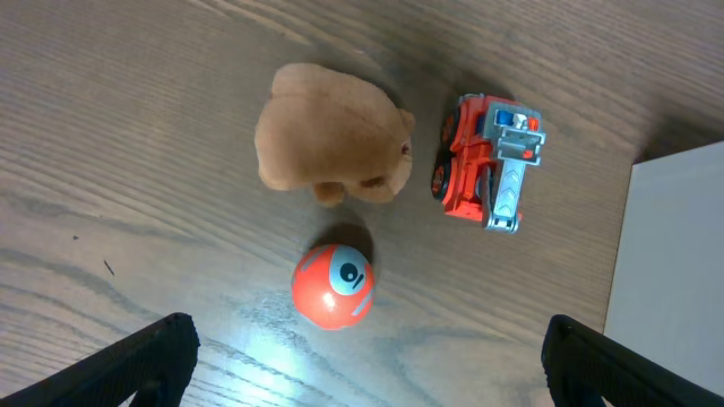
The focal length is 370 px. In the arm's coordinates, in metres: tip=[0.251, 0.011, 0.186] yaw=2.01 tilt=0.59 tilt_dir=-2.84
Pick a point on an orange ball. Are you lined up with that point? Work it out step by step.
Orange ball: pixel (334, 286)
Going straight down, the gripper lands at: (342, 284)
Offset right in the image ~ -0.004 m
Offset up in the image ~ -0.001 m
Image right, in the arm's axes = (cos(yaw), sin(yaw)) = (cos(2.01), sin(2.01)) = (-0.425, 0.905)
Image up, in the arm's axes = (-sin(yaw), cos(yaw)) = (-0.905, -0.425)
Move = offset right * image right + offset up * image up = -0.004 * (-0.425, 0.905) + (-0.001) * (-0.905, -0.425) = (0.003, -0.003) m
Goal = tip + move = (0.251, 0.011) + (0.003, -0.003) = (0.254, 0.008) m
Length of the move = sqrt(0.003**2 + (-0.003)**2) = 0.004 m
Lined up (within 0.02 m)? 0.004 < 0.02, so yes
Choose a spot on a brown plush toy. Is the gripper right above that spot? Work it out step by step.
Brown plush toy: pixel (328, 143)
Going straight down, the gripper lands at: (342, 284)
Offset right in the image ~ -0.010 m
Offset up in the image ~ 0.084 m
Image right, in the arm's axes = (cos(yaw), sin(yaw)) = (cos(2.01), sin(2.01)) = (-0.425, 0.905)
Image up, in the arm's axes = (-sin(yaw), cos(yaw)) = (-0.905, -0.425)
Move = offset right * image right + offset up * image up = -0.010 * (-0.425, 0.905) + 0.084 * (-0.905, -0.425) = (-0.072, -0.045) m
Goal = tip + move = (0.251, 0.011) + (-0.072, -0.045) = (0.179, -0.034) m
Length of the move = sqrt((-0.072)**2 + (-0.045)**2) = 0.085 m
Lined up (within 0.02 m)? 0.085 >= 0.02, so no
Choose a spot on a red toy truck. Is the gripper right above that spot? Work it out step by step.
Red toy truck: pixel (487, 158)
Going straight down, the gripper lands at: (342, 284)
Offset right in the image ~ 0.094 m
Offset up in the image ~ 0.083 m
Image right, in the arm's axes = (cos(yaw), sin(yaw)) = (cos(2.01), sin(2.01)) = (-0.425, 0.905)
Image up, in the arm's axes = (-sin(yaw), cos(yaw)) = (-0.905, -0.425)
Move = offset right * image right + offset up * image up = 0.094 * (-0.425, 0.905) + 0.083 * (-0.905, -0.425) = (-0.115, 0.050) m
Goal = tip + move = (0.251, 0.011) + (-0.115, 0.050) = (0.136, 0.061) m
Length of the move = sqrt((-0.115)**2 + 0.050**2) = 0.125 m
Lined up (within 0.02 m)? 0.125 >= 0.02, so no
